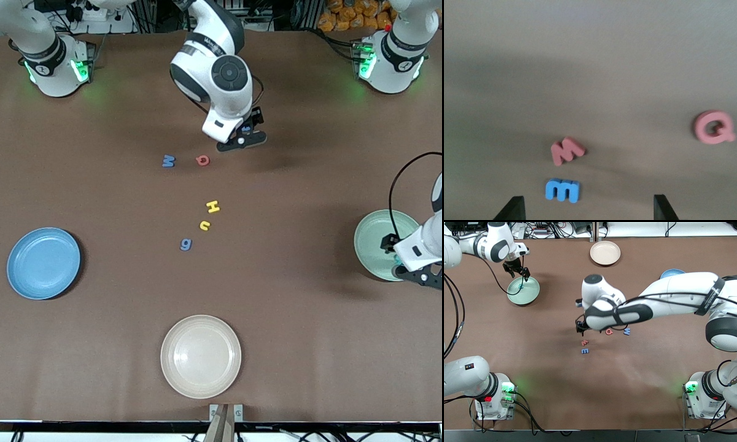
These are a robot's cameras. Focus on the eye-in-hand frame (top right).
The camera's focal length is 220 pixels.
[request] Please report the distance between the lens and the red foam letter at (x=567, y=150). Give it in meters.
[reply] About 0.229 m.
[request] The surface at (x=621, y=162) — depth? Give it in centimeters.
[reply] About 23.3 cm.
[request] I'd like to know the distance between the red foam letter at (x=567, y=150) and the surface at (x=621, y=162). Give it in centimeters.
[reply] About 5.9 cm.
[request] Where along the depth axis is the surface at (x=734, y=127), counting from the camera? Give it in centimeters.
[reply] About 20.3 cm.
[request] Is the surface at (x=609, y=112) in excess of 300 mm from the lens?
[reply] No.
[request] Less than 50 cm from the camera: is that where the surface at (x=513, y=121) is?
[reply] Yes.
